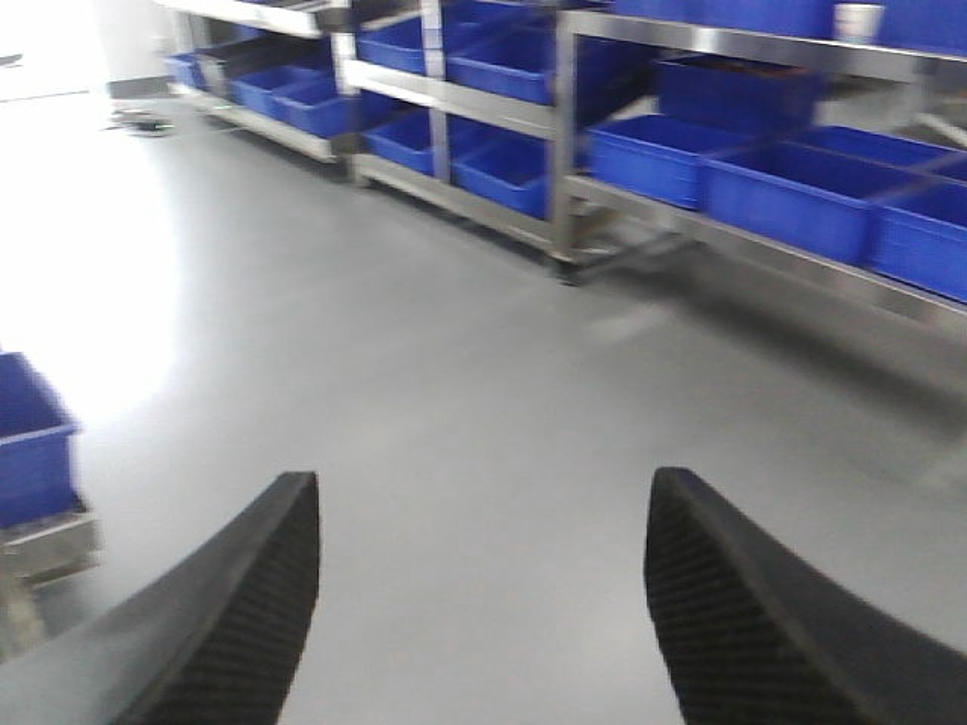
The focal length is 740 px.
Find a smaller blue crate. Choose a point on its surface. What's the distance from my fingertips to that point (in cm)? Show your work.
Where the fingertips would meet: pixel (483, 523), depth ≈ 12.0 cm
Smaller blue crate: pixel (32, 453), depth ≈ 113.6 cm
Forward = object depth - fingertip depth = 113.6 - 12.0 = 101.6 cm
Right of the fingertips ≈ -68.1 cm
Down from the fingertips ≈ 14.6 cm
Total distance = sqrt(forward^2 + right^2 + down^2) = sqrt(101.6^2 + (-68.1)^2 + 14.6^2) = 123.2 cm
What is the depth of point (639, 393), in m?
2.03
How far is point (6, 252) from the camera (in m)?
2.89
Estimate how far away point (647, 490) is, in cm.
168.8
